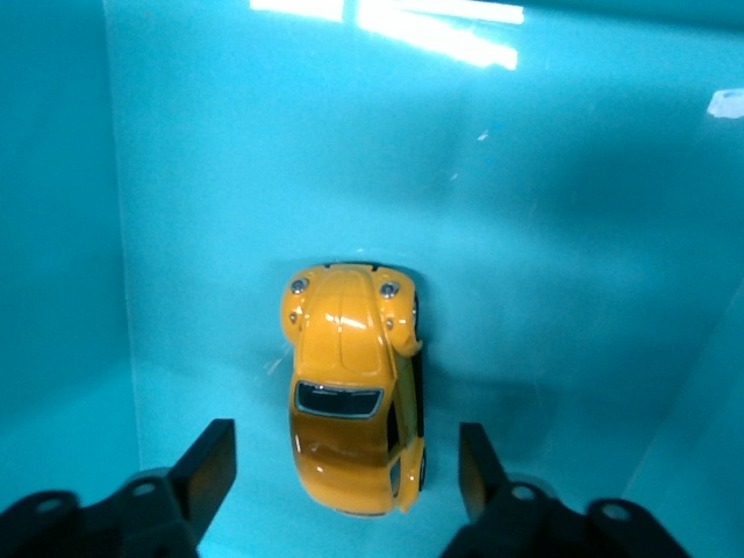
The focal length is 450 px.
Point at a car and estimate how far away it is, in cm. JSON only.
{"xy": [349, 383], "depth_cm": 14.4}
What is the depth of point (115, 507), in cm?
10.5
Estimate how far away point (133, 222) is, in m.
0.18
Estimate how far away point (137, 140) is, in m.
0.16
